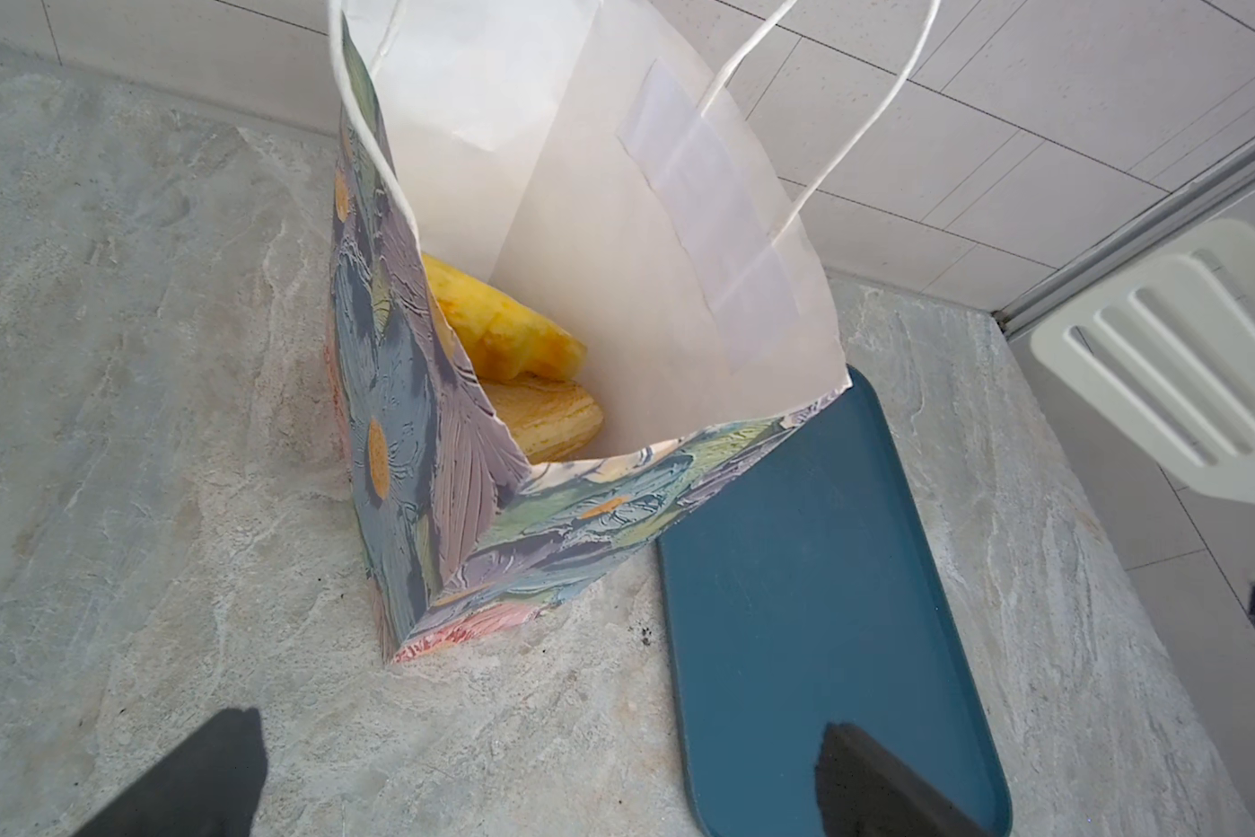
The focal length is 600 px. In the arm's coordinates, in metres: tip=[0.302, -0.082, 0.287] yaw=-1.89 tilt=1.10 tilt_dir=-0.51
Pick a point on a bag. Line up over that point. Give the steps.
Bag: pixel (557, 204)
Spot straight below the gripper: (347, 809)
Gap right in the picture ~ 0.054 m
Gap up in the picture ~ 0.275 m
Picture right, in the arm's axes = (cos(yaw), sin(yaw)) = (cos(-1.89), sin(-1.89)) = (-0.314, -0.949)
Picture up, in the arm's axes = (-sin(yaw), cos(yaw)) = (0.949, -0.314)
Move = gap right * picture right + gap up * picture up = 0.054 * (-0.314, -0.949) + 0.275 * (0.949, -0.314) = (0.244, -0.138) m
Goal = tip + move = (0.302, -0.082) + (0.244, -0.138) = (0.546, -0.220) m
Distance to move = sqrt(0.244**2 + (-0.138)**2) = 0.280 m
Already lined up (within 0.02 m)? 0.280 >= 0.02, so no
